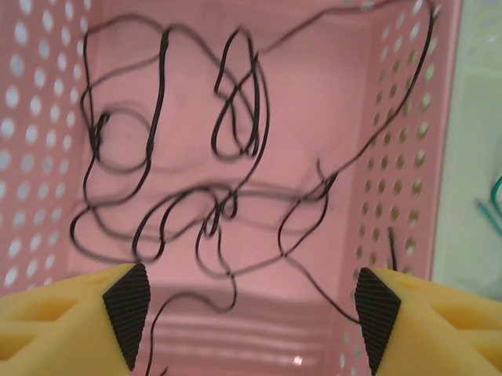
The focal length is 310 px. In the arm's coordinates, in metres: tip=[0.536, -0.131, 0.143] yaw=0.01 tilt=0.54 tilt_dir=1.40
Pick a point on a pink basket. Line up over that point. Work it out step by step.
Pink basket: pixel (339, 77)
Where the gripper would land: (236, 233)
Gap right in the image: about 0.073 m
Gap up in the image: about 0.111 m
Image right, in the arm's axes = (cos(yaw), sin(yaw)) = (cos(0.01), sin(0.01)) = (1.000, 0.010)
Image up, in the arm's axes = (-sin(yaw), cos(yaw)) = (-0.010, 1.000)
Move = gap right * image right + gap up * image up = 0.073 * (1.000, 0.010) + 0.111 * (-0.010, 1.000) = (0.072, 0.112) m
Goal = tip + move = (0.536, -0.131) + (0.072, 0.112) = (0.608, -0.019) m
Length of the move = sqrt(0.072^2 + 0.112^2) = 0.133 m
Lined up before moving (within 0.02 m)? 0.133 >= 0.02, so no
